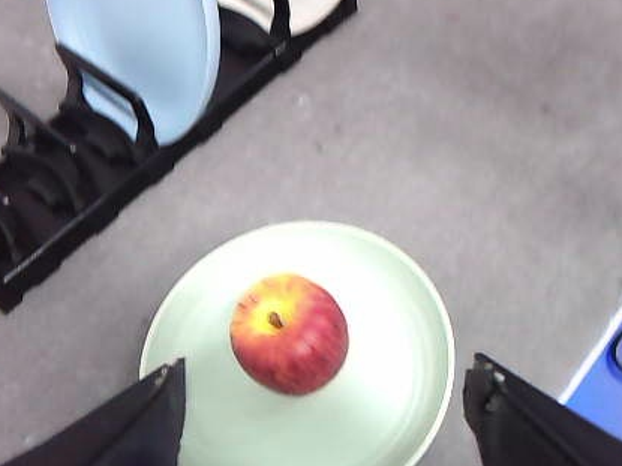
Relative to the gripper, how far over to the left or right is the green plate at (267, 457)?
Left by 3.7 centimeters.
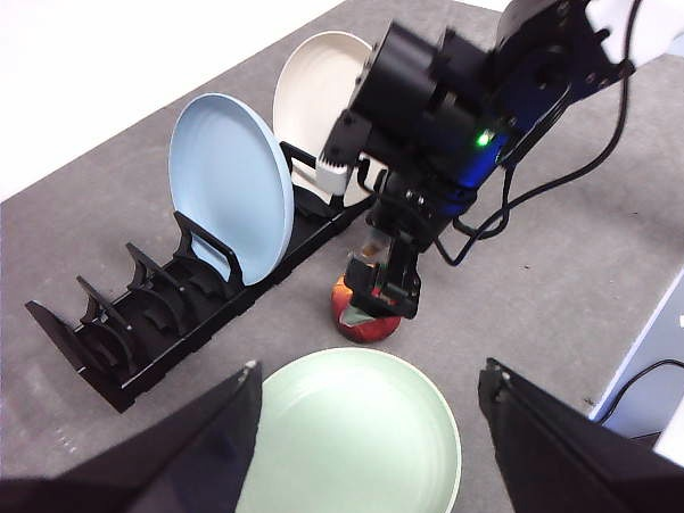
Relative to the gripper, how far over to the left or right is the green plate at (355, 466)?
Left by 1.5 centimeters.
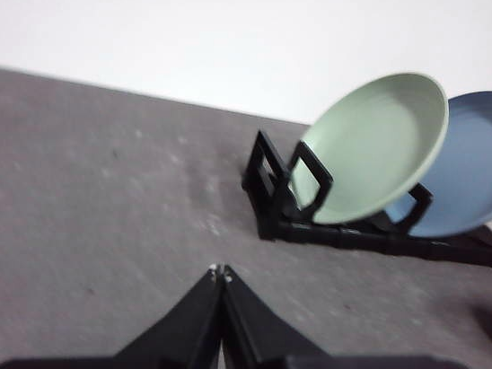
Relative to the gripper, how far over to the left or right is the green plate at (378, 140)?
Right by 18.1 centimeters.
